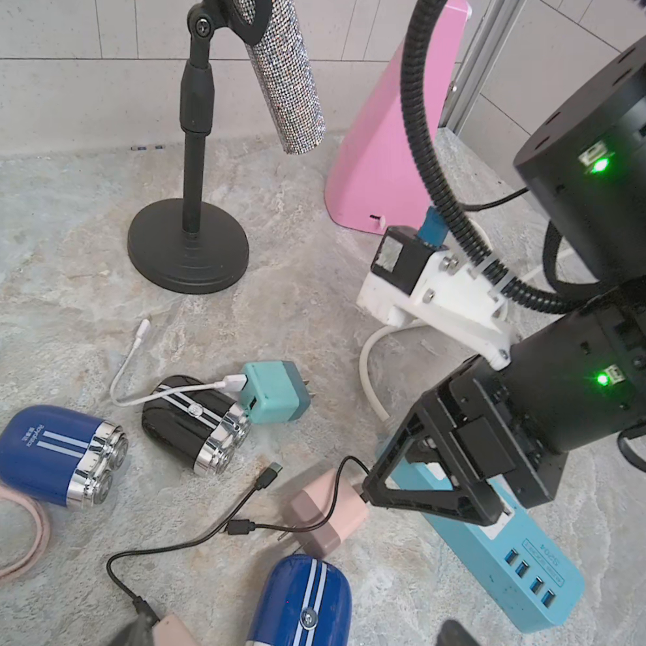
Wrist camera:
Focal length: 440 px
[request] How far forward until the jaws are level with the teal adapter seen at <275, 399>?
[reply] 22.7 centimeters
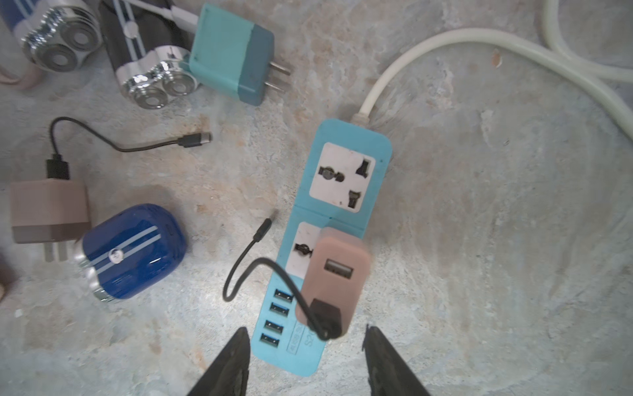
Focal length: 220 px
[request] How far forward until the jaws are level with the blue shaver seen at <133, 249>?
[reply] 6.8 centimeters
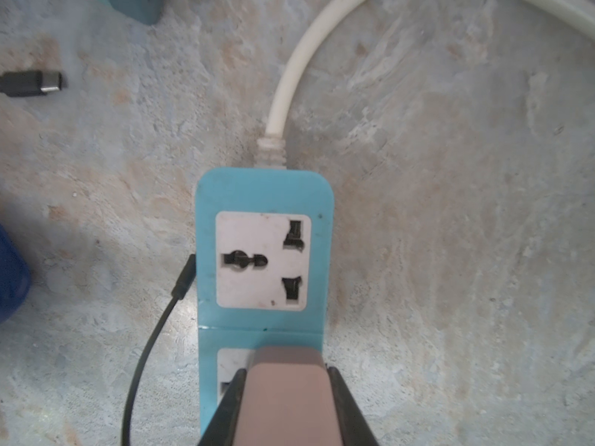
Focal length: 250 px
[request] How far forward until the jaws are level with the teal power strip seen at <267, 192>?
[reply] 1.8 centimeters
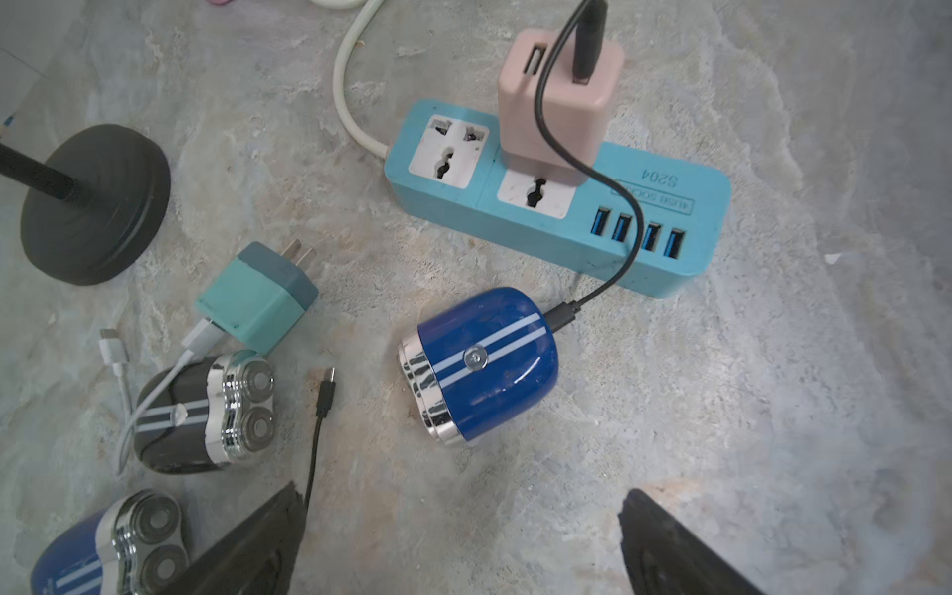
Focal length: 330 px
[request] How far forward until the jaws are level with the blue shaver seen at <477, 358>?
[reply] 5.8 centimeters
